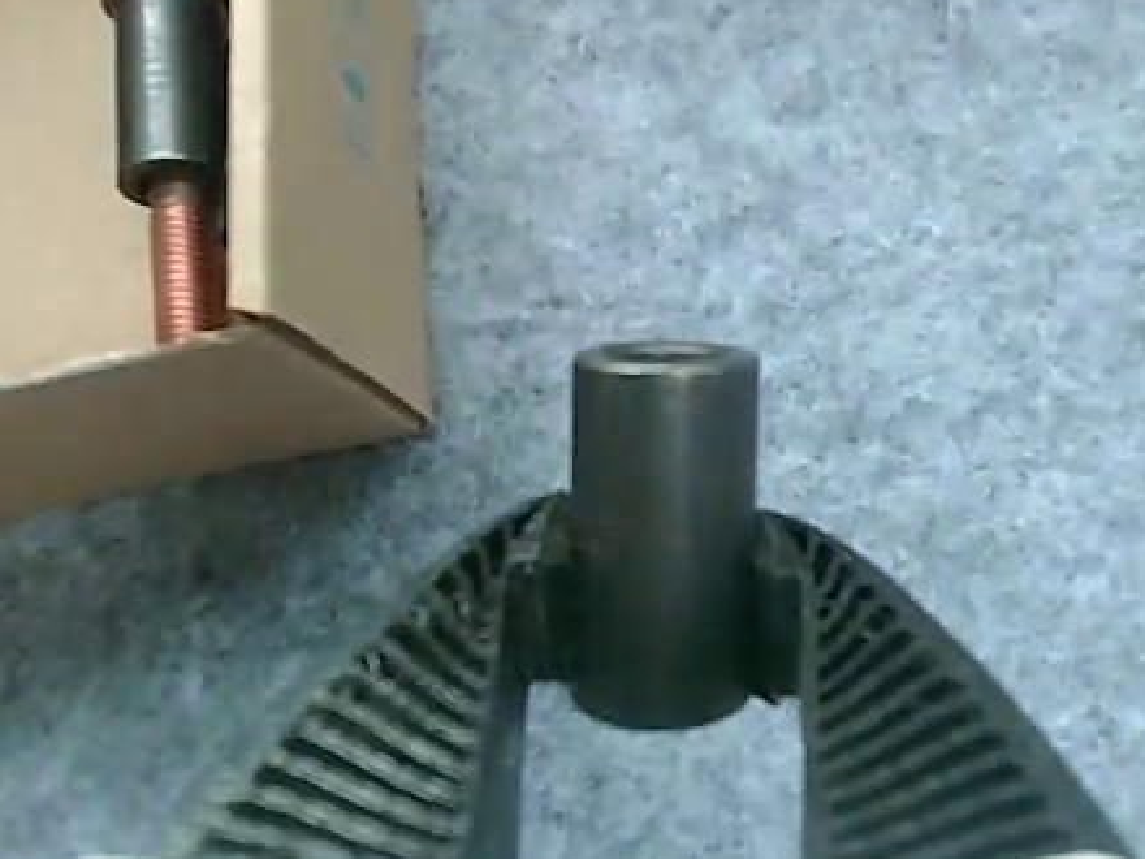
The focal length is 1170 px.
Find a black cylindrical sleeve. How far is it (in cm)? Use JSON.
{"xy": [664, 529], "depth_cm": 10.8}
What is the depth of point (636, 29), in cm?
19.8
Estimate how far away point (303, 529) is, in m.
0.177
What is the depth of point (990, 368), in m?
0.168
